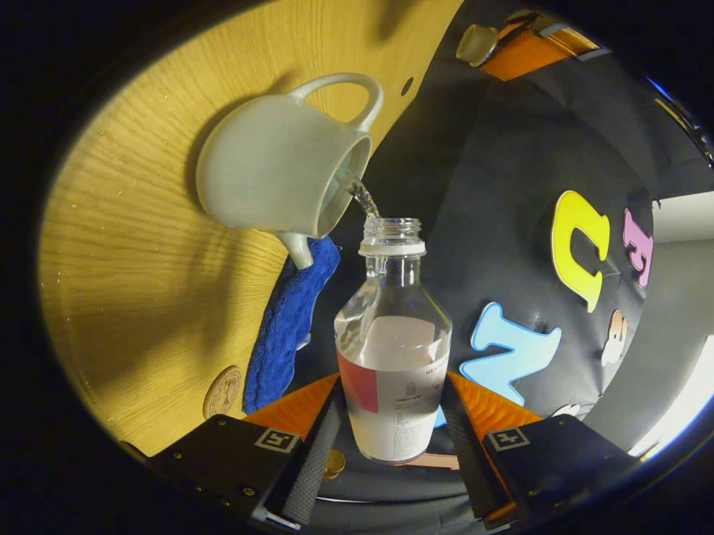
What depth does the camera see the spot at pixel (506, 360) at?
41.4 cm
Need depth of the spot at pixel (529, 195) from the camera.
42.4 cm
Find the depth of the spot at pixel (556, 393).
40.8 cm
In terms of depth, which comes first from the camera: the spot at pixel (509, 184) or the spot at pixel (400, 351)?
the spot at pixel (400, 351)
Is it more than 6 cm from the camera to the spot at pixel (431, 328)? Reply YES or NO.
YES
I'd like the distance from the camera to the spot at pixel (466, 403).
8.4 cm
